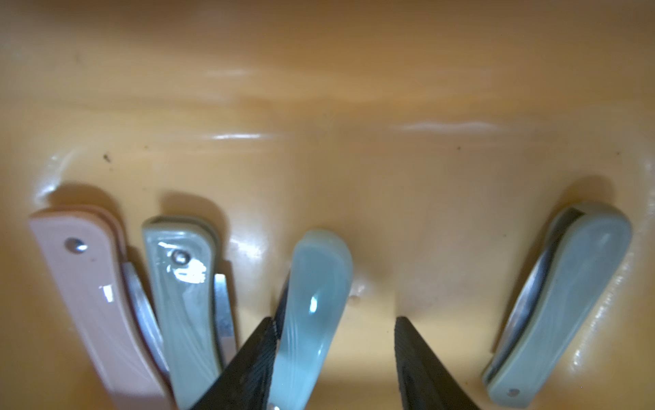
<question>what's the in-plane offset to the pink knife seen at (92, 302) from the tool tip's line
Report lengths in centimeters. Use signs: + is right and up.</question>
<answer>(-8.9, 1.8)</answer>
<question>Tell me which way, left or right, the TCP should go for the grey-green knife seen at (180, 312).</question>
<answer>left</answer>
<question>From what the wrist cam shows, up or down to be dead-on the grey-green knife seen at (180, 312)?</question>
<answer>up</answer>
<question>From the camera, how far is the pink knife seen at (92, 302) (centimeters)?</question>
<answer>8.5</answer>
